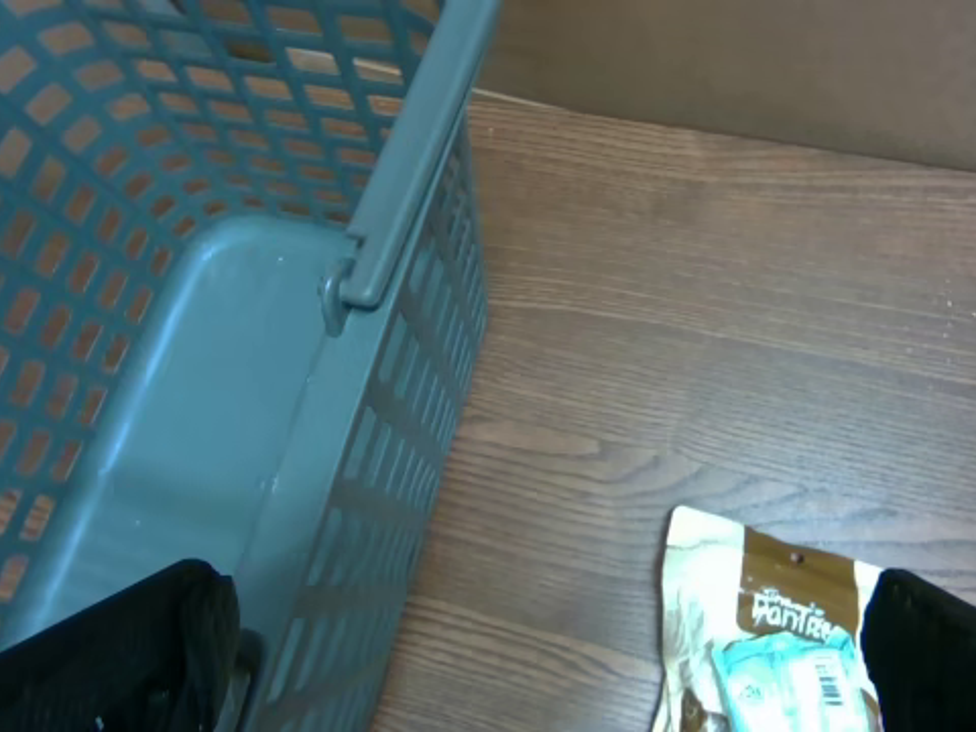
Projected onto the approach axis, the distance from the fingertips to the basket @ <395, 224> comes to 0.100m.
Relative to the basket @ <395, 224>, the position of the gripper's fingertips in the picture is lower.
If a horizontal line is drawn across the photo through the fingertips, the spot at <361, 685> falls below it.
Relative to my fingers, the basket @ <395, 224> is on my left.
